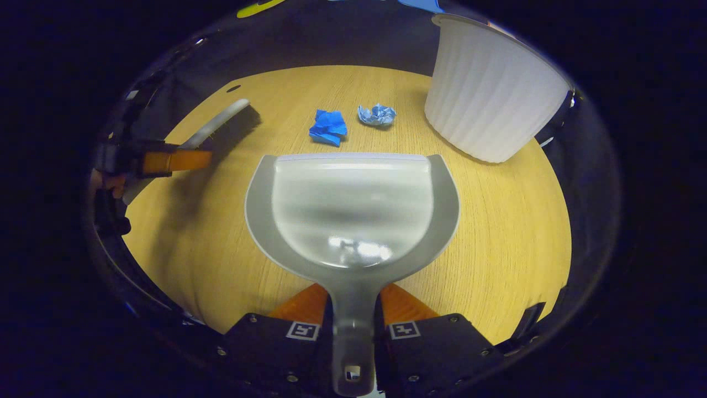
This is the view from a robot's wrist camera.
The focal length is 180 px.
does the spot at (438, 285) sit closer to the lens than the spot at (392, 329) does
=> no
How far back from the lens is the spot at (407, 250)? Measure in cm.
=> 15.4
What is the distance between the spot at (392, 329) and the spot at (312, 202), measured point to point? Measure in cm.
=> 14.6
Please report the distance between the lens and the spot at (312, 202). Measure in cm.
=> 17.6
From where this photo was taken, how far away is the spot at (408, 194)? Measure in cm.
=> 17.5
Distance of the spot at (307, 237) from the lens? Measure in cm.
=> 16.2
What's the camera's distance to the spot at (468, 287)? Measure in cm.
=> 14.1
